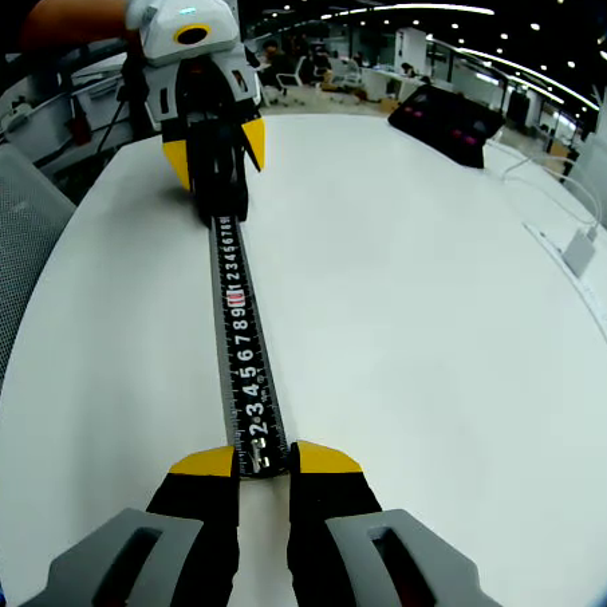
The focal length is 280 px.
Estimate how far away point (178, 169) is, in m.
0.236
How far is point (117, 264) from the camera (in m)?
0.219
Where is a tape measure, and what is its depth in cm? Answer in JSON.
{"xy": [252, 412], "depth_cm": 12.7}
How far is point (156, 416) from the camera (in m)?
0.138
